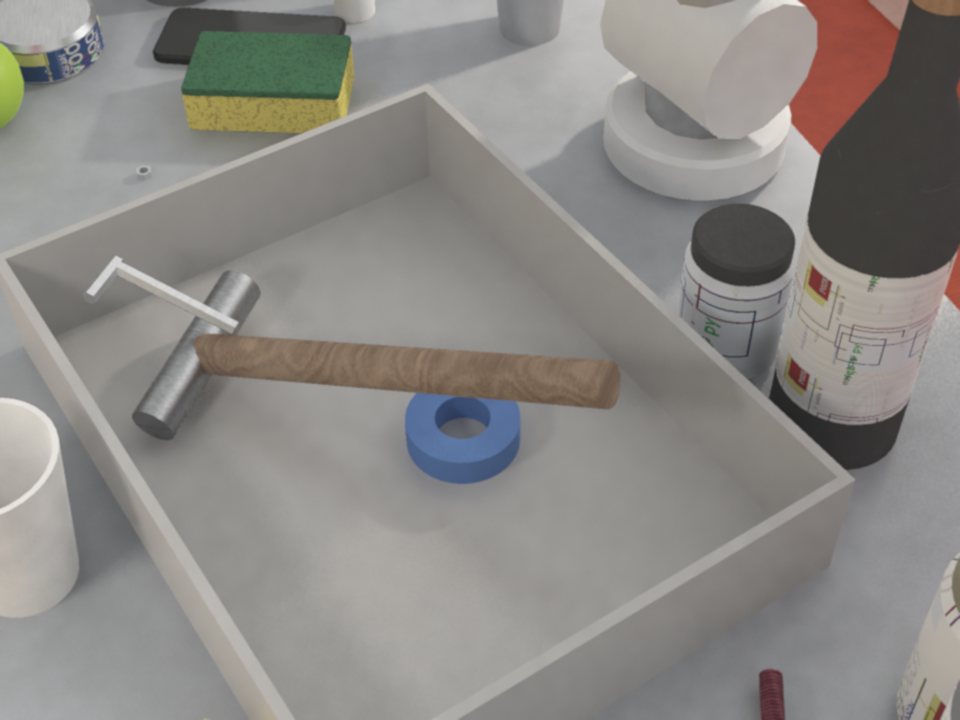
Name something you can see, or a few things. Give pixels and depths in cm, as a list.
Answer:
- sponge (267,81): 98.7 cm
- jar (739,283): 77.4 cm

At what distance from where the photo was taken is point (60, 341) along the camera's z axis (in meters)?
0.863

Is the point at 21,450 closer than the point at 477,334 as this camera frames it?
Yes

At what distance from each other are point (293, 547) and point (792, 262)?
0.324m

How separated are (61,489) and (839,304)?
0.401m

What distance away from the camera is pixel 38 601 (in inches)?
28.45

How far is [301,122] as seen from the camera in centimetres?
99.7

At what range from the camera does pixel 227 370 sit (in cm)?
80.3

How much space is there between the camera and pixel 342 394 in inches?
32.67

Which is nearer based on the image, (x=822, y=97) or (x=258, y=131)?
(x=258, y=131)

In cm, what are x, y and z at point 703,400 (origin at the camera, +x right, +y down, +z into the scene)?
(12.4, 2.3, 77.3)

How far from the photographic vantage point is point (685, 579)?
0.652 metres

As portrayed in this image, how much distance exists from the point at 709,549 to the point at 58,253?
41.6cm

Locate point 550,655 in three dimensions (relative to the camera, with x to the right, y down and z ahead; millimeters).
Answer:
(32, 133, 625)

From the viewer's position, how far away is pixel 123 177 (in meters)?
0.975

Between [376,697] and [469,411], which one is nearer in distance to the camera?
[376,697]

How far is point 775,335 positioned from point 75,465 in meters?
0.412

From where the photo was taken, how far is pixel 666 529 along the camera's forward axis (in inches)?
29.91
